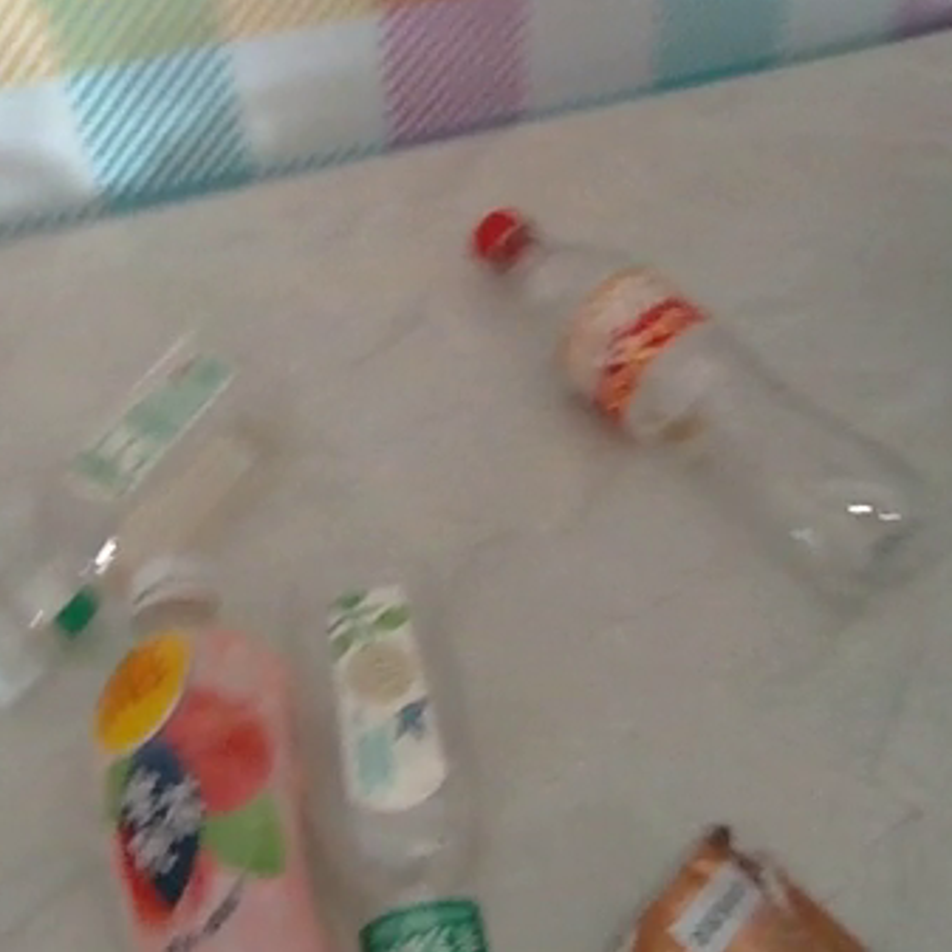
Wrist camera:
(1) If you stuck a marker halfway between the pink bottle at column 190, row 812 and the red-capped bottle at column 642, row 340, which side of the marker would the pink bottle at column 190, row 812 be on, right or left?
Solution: Left
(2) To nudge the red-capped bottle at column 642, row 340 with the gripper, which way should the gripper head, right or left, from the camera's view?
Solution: Right
